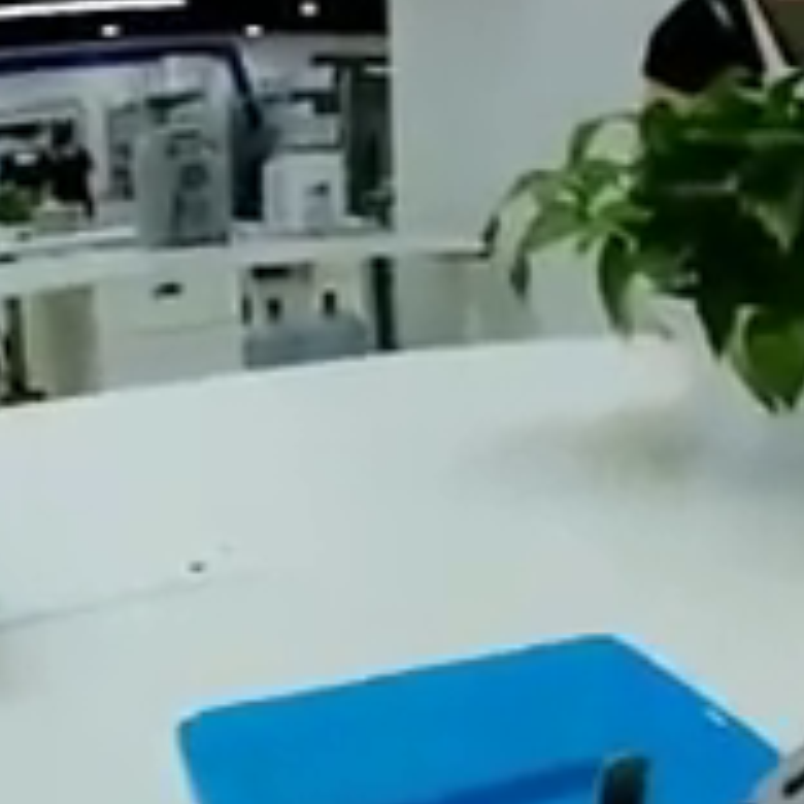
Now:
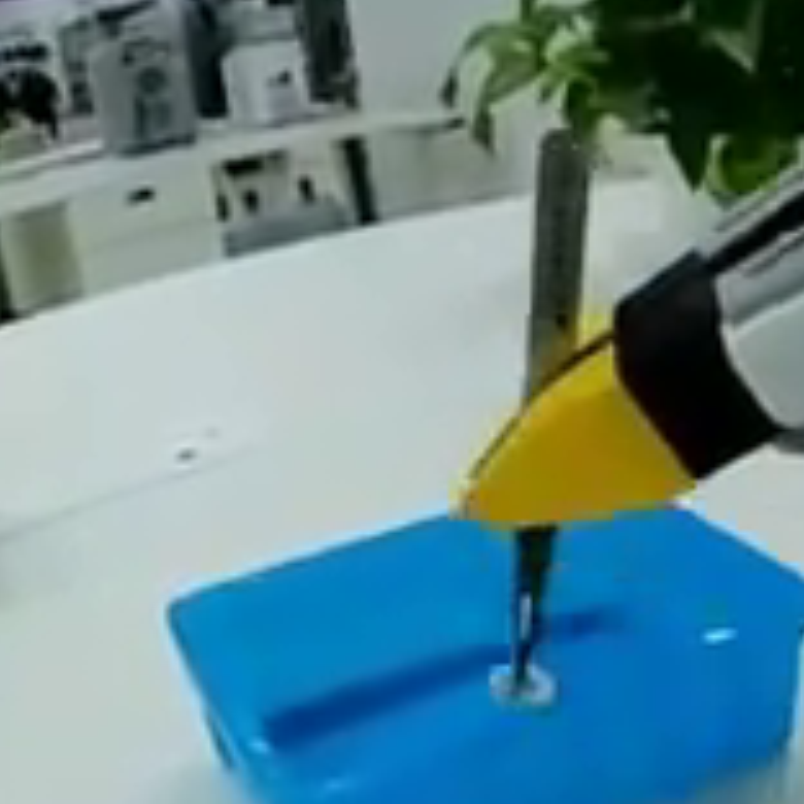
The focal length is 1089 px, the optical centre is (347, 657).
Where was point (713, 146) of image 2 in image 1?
[740, 316]
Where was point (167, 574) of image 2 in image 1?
[178, 689]
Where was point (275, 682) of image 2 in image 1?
out of view
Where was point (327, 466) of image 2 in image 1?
[335, 595]
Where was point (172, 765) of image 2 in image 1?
out of view
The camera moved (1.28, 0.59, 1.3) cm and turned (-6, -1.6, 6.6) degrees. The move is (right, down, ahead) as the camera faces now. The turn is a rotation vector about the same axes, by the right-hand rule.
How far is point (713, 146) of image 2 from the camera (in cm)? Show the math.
In image 1: (740, 316)
Lens distortion: too large to triangulate
Depth ~ 65.1 cm
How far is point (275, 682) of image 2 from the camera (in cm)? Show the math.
In image 1: out of view, so can't triangulate
Depth ~ 35.7 cm
